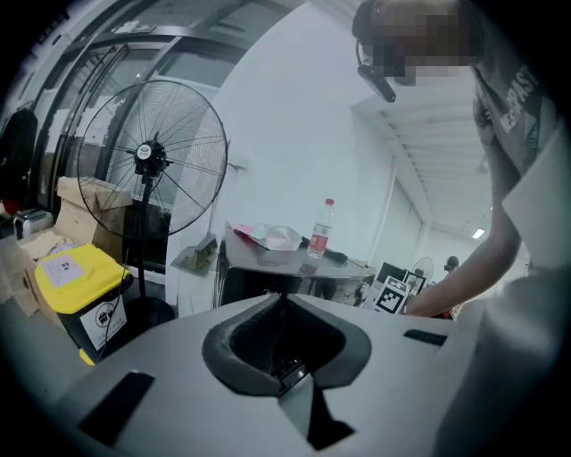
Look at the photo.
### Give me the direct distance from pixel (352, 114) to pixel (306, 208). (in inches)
49.3 in

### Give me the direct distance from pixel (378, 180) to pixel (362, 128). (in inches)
28.0 in

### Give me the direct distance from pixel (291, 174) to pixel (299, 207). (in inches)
11.1 in

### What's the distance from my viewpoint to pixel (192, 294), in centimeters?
69.6 cm

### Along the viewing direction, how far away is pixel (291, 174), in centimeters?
104.1 cm

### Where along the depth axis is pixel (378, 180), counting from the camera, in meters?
1.556 m

